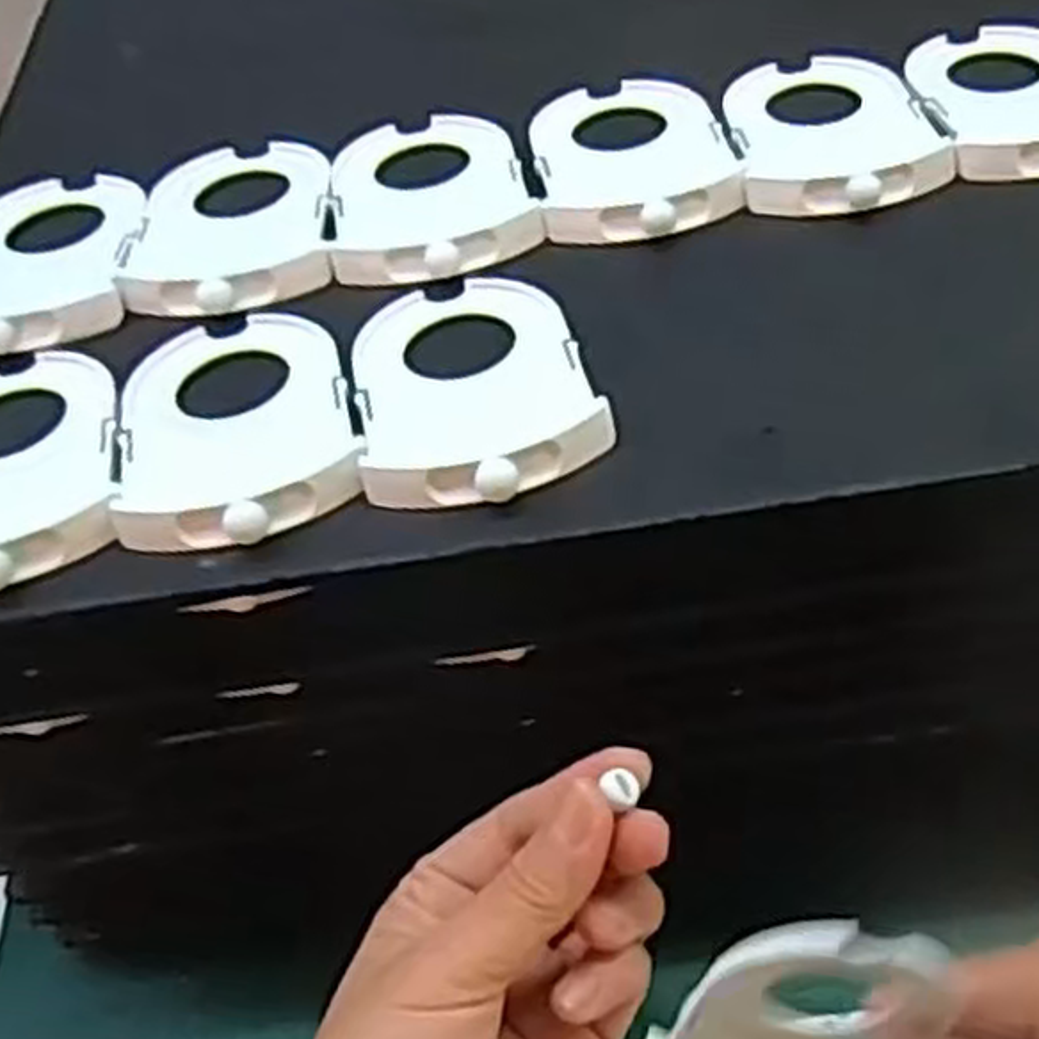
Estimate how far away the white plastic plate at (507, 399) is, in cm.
32.5
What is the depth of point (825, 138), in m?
0.382
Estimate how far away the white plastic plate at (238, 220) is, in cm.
38.3
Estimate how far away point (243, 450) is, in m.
0.318
